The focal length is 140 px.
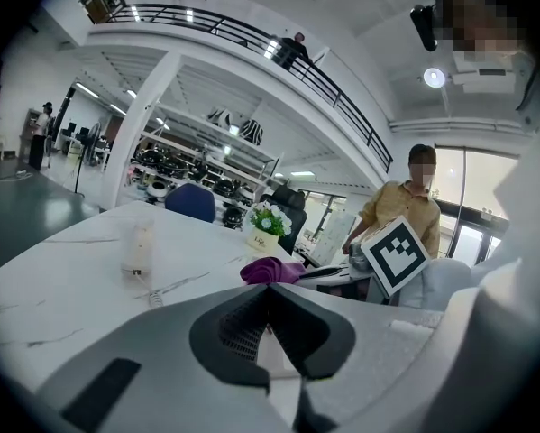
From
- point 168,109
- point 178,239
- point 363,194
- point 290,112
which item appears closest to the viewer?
point 178,239

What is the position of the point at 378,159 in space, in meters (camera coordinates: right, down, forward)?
(2.819, -1.478, 2.848)

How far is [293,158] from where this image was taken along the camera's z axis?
4273 mm

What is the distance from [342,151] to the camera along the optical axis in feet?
7.165

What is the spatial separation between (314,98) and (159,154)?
7.990ft

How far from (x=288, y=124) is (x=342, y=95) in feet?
4.348

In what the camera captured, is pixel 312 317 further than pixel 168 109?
No

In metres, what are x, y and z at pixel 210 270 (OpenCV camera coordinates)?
(-0.138, 0.126, 0.291)

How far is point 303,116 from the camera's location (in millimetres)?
1760

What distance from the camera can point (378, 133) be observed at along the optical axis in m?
2.655

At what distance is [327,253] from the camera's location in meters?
3.853

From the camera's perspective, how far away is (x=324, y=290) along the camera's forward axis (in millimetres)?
156

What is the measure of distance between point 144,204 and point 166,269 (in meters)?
0.419

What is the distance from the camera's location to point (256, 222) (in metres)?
0.518

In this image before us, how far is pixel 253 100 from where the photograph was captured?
2.119m

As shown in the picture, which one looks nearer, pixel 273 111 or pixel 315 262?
pixel 315 262

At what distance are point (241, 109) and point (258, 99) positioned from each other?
0.703 metres

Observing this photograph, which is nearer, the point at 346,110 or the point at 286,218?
the point at 286,218

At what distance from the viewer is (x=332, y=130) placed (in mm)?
1980

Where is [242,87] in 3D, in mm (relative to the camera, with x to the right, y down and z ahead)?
(-410, -1908, 1540)

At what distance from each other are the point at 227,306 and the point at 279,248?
600 mm

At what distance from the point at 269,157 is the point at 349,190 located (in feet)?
11.416

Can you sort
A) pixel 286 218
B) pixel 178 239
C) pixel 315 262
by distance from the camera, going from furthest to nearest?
pixel 315 262 → pixel 286 218 → pixel 178 239
